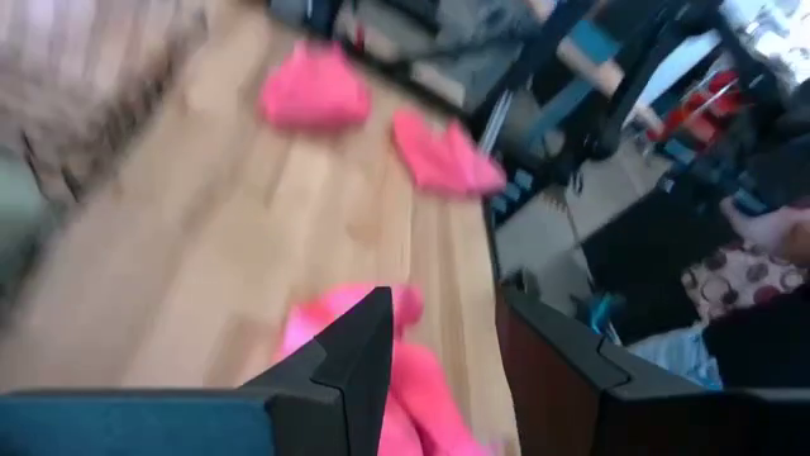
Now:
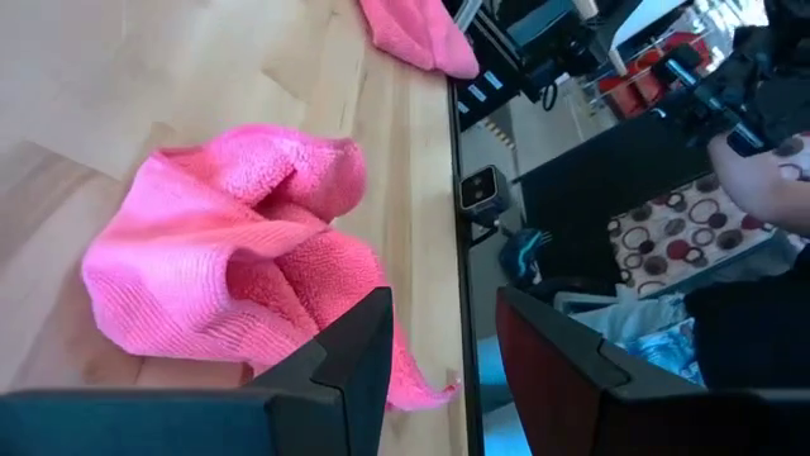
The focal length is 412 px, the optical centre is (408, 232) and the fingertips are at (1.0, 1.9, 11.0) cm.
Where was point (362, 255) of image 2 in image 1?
[426, 360]
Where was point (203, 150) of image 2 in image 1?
[318, 301]
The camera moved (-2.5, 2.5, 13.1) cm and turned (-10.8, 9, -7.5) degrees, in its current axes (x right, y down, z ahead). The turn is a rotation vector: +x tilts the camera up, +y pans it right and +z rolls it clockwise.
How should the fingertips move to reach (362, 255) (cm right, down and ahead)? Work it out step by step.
Match in image 1: (426, 360)
Lens distortion: small
Without the rotation = (426, 360) rotated by (10.8, -9, 7.5) degrees = (350, 276)
Disparity in y = 276 − 255 = 21 px
Pixels from centre = 276 − 232 = 44 px
Depth = (focal length × move down − pixels from centre × move ahead) / disparity = (412 × 2.5 − 44 × 13.1) / 21 = (1030 − 576.4) / 21 = 453.6 / 21 = 21.6 cm
Right of the camera = (x − centre x) × depth / focal length = (362 − 408) × 21.6 / 412 = -2.4 cm
Down from the camera = (y − centre y) × depth / focal length = (255 − 232) × 21.6 / 412 = 1.2 cm
From the fingertips = (right, down, depth) − fingertips = (-2.4, 1.2, 21.6) − (1.0, 1.9, 11.0) = (-3.4, -0.7, 10.6) cm
Would the fingertips close on that exact spot? no
